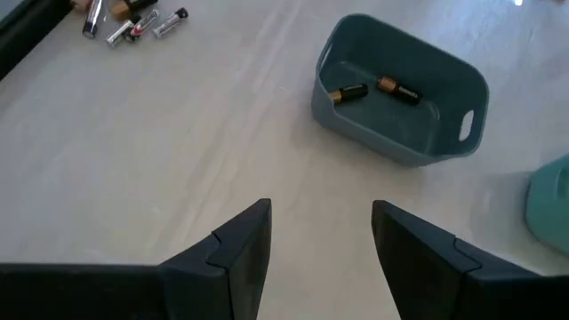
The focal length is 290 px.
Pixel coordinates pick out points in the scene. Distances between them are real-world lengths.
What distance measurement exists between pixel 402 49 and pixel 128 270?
0.31 m

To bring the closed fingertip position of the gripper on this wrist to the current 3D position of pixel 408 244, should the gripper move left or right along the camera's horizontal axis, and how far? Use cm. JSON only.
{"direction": "right", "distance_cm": 2.1}

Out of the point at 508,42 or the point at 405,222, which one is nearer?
the point at 405,222

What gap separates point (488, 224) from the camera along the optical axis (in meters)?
0.29

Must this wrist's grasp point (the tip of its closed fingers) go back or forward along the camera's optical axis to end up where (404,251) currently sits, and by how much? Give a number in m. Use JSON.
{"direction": "back", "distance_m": 0.034}

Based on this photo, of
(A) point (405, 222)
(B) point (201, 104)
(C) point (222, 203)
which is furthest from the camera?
(B) point (201, 104)

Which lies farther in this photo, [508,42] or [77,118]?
[508,42]

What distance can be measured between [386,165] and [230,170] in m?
0.15

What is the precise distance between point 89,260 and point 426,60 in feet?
1.13

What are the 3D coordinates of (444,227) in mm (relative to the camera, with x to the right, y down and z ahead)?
(154, 62, 280)

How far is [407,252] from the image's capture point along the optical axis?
7.4cm

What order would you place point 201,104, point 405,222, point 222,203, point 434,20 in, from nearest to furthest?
1. point 405,222
2. point 222,203
3. point 201,104
4. point 434,20

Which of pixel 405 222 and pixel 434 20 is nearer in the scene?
pixel 405 222

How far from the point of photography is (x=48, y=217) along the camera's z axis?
0.743 feet

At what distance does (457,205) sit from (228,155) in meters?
0.23

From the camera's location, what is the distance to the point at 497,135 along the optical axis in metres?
0.33

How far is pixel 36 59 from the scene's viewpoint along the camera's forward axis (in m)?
0.27

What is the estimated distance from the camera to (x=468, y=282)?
5.3 centimetres

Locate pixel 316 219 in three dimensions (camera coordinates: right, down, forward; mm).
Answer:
(27, 50, 262)

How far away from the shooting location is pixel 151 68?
0.28 m

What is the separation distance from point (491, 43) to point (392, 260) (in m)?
0.42

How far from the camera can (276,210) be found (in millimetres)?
259

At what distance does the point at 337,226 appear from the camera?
0.26m

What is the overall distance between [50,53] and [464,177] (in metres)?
0.43

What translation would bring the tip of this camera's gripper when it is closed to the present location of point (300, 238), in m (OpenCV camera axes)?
(0.001, 0.047, 0.144)

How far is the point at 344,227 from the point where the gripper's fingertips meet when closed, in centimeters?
16.5

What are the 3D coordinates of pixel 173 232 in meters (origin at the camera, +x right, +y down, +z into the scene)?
(-0.094, 0.057, 0.239)
